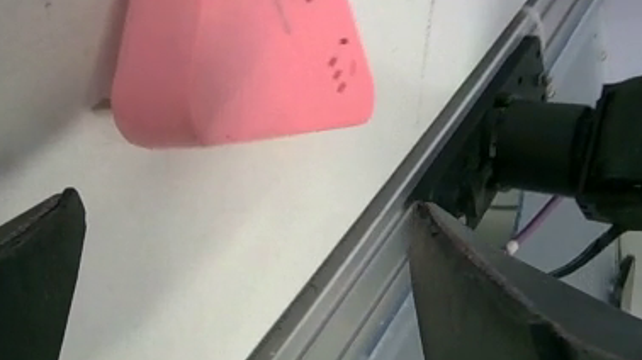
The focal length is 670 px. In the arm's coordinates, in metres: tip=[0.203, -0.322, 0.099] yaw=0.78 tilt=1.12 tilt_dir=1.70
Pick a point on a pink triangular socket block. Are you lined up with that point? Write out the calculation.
Pink triangular socket block: at (238, 46)
Where the gripper would land if lowered straight down: (27, 172)
Gap right in the picture: about 0.045 m
Gap up in the picture: about 0.040 m
Picture right, in the arm's axes = (cos(yaw), sin(yaw)) = (cos(0.78), sin(0.78)) = (0.711, 0.703)
Picture up, in the arm's axes = (-sin(yaw), cos(yaw)) = (-0.703, 0.711)
Move = gap right * picture right + gap up * picture up = 0.045 * (0.711, 0.703) + 0.040 * (-0.703, 0.711) = (0.004, 0.060) m
Target = tip + move = (0.203, -0.322) + (0.004, 0.060) = (0.207, -0.262) m
Length of the move = sqrt(0.004^2 + 0.060^2) = 0.060 m
Lined up (within 0.02 m)? 0.060 >= 0.02, so no
